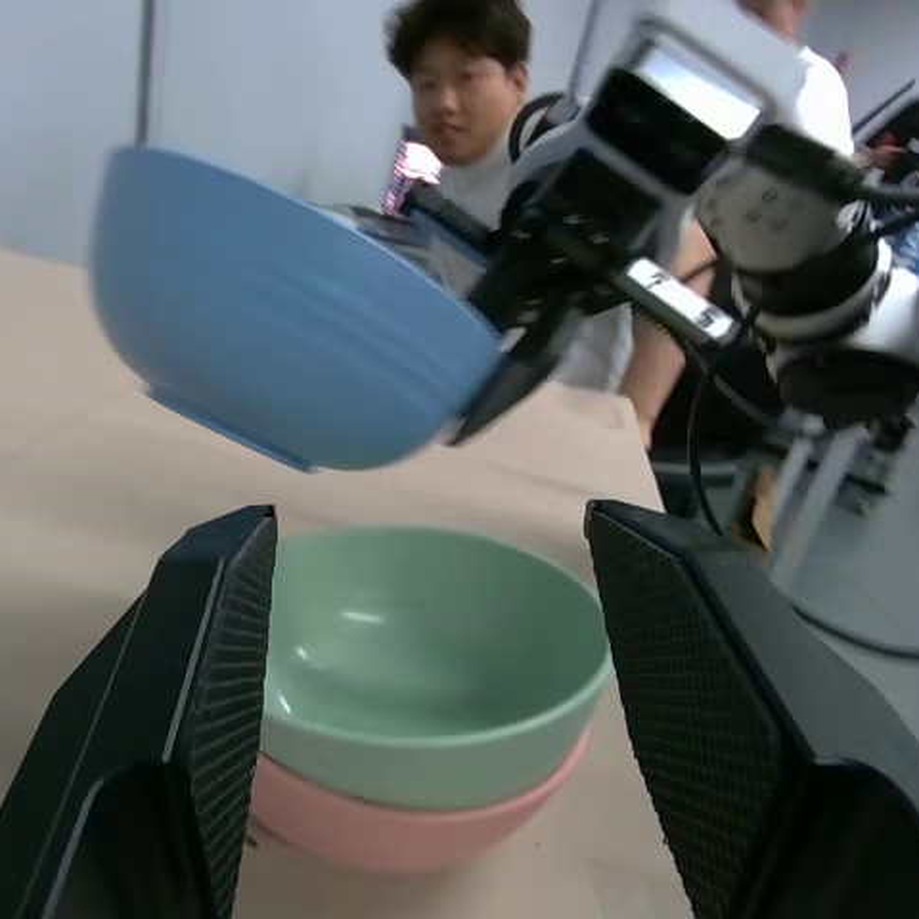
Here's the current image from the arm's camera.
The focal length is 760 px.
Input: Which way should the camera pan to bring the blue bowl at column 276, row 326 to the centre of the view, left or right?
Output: left
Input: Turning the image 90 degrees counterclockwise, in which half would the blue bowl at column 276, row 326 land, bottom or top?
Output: bottom
